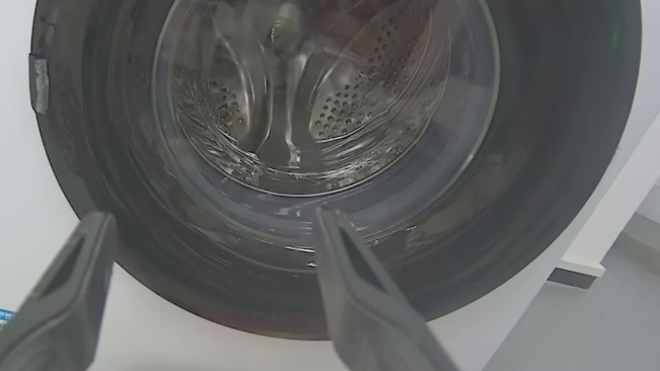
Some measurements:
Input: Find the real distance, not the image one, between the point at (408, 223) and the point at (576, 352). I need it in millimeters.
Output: Roughly 843 mm.
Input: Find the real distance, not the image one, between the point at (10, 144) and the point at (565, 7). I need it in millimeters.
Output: Roughly 489 mm.
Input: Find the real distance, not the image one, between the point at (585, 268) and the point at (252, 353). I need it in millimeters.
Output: Roughly 1108 mm.
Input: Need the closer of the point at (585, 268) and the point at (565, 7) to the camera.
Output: Looks like the point at (565, 7).
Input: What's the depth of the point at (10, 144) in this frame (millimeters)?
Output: I'd say 432 mm.
